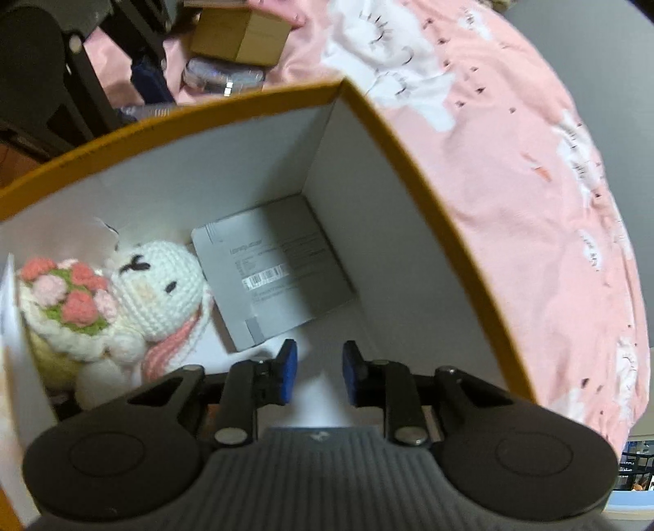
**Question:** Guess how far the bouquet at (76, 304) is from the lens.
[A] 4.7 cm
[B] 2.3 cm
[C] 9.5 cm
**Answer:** [C]

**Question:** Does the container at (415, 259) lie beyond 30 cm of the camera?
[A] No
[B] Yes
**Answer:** [A]

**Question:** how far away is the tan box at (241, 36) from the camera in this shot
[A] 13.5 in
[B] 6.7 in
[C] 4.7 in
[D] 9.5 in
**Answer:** [B]

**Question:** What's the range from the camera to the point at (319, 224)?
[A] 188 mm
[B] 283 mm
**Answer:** [A]

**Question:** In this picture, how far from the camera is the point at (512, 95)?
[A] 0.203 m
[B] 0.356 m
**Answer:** [B]

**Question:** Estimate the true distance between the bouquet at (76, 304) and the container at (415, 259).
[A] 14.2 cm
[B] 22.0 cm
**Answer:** [A]

